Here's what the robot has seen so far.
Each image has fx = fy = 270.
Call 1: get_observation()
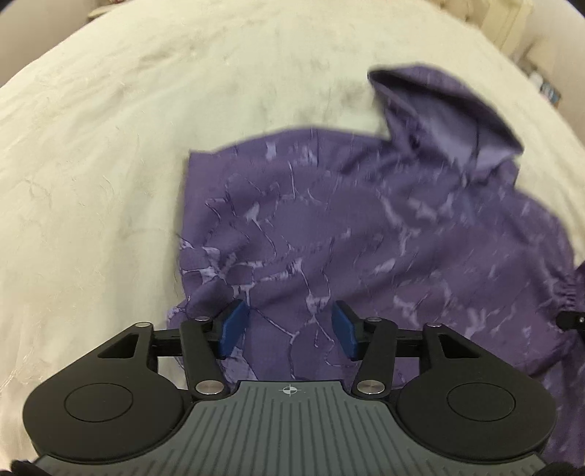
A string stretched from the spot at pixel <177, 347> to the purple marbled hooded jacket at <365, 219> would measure 14.7 cm.
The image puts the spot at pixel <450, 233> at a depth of 20.0 cm.
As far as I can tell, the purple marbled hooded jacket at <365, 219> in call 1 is 18.7 cm from the camera.
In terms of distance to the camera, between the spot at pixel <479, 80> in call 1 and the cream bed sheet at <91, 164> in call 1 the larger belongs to the spot at pixel <479, 80> in call 1.
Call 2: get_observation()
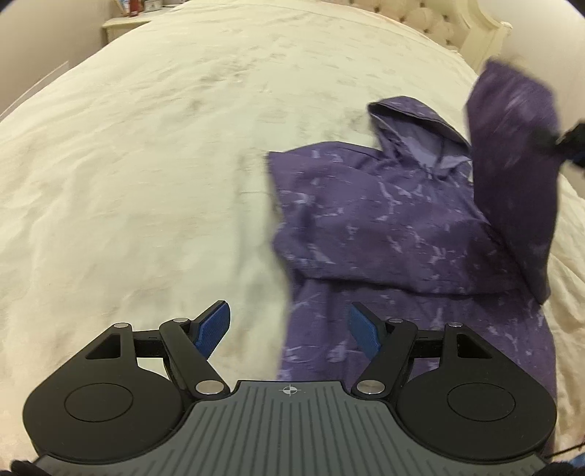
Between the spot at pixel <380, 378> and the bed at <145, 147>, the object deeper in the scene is the bed at <145, 147>.
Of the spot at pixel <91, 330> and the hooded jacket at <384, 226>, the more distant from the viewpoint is the hooded jacket at <384, 226>.
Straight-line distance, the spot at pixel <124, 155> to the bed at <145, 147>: 3.1 cm.
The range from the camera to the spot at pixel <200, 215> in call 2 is 27.5 cm.
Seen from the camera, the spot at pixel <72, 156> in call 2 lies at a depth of 27.1 cm.
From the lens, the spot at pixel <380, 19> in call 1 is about 48.6 cm away.
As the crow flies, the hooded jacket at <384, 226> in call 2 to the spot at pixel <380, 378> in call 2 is 27.5 cm.
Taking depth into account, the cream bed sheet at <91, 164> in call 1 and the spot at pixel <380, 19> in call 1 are 71.3 cm apart.
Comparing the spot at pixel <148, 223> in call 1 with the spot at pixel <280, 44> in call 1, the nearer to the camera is the spot at pixel <148, 223> in call 1.
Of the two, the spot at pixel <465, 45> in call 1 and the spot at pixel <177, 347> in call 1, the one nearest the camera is the spot at pixel <177, 347> in call 1.
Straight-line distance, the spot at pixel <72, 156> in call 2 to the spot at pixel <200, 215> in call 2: 22.9 cm.
